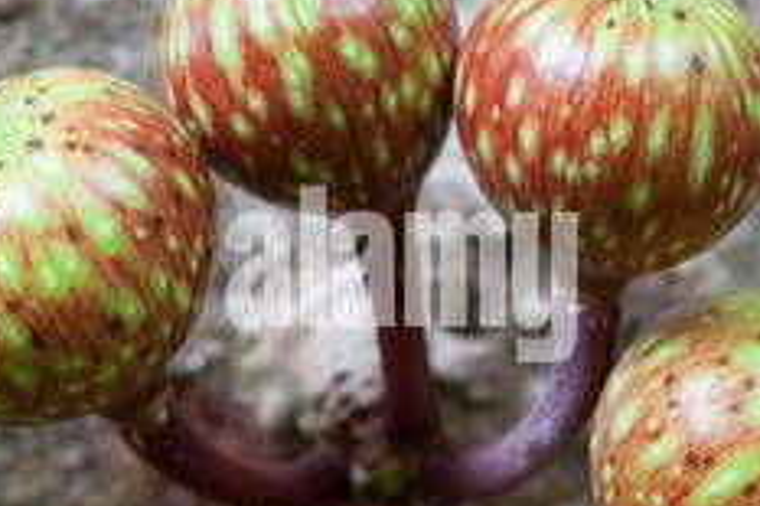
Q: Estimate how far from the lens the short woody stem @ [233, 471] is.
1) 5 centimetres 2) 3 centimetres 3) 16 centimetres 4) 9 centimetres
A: 3)
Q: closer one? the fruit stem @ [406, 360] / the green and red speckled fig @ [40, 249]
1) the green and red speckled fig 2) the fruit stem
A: 1)
